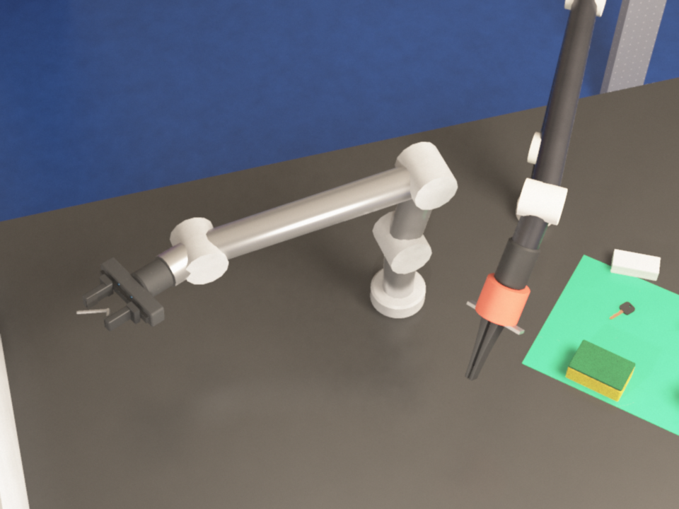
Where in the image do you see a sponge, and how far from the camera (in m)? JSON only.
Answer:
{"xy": [600, 370], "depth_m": 2.176}

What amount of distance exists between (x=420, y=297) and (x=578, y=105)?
62.9cm

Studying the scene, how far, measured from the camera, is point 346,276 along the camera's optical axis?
2.34m

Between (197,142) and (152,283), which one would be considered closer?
(152,283)

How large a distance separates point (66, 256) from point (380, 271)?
58.5 cm

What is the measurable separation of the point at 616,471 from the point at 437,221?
0.60 metres

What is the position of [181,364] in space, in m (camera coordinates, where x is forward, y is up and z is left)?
(2.220, -0.192, 0.276)

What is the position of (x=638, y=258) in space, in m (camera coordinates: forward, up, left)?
(2.349, -0.007, -0.553)

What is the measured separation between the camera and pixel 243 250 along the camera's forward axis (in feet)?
6.85

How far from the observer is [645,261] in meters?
2.35

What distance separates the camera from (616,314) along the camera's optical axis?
2.29 metres

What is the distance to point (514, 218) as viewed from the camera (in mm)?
2435

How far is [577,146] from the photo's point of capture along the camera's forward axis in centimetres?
255.5

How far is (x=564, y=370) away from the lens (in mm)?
2221

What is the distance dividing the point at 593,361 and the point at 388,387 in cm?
35.5

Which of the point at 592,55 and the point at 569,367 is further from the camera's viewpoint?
the point at 592,55

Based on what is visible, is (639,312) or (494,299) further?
(639,312)

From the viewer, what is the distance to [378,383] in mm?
2201
